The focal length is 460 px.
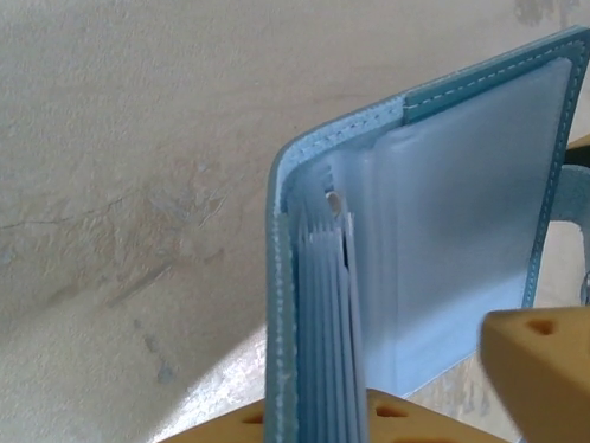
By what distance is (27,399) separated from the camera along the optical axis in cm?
13.7

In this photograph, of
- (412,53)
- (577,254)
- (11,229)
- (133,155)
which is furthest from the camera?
(577,254)

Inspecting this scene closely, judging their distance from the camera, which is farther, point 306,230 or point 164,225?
point 164,225

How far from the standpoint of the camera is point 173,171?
0.167 meters

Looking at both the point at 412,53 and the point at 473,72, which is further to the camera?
the point at 412,53

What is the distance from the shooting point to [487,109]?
98 millimetres

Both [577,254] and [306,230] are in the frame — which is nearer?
[306,230]

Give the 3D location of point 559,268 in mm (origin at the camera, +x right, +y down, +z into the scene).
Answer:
(191, 34, 321)

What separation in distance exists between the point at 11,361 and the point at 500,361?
133 millimetres

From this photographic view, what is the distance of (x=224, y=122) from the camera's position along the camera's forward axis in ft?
0.589

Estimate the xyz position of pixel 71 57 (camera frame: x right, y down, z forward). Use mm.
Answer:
(-70, -52, 151)

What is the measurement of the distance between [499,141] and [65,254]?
0.128 m

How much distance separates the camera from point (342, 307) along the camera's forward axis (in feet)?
0.234

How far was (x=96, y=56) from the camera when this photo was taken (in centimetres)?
15.5

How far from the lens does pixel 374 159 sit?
9.0 cm

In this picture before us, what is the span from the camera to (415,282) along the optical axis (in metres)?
0.113

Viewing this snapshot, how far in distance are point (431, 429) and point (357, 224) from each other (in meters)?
0.041

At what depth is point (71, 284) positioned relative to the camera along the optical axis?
0.146 m

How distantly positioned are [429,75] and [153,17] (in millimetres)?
149

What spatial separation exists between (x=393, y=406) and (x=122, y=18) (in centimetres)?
15.0

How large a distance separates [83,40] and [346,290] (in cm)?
13.0

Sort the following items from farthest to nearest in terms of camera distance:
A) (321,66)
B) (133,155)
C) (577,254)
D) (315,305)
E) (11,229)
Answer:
(577,254) → (321,66) → (133,155) → (11,229) → (315,305)

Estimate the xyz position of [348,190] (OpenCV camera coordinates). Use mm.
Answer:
(11, -6, 90)
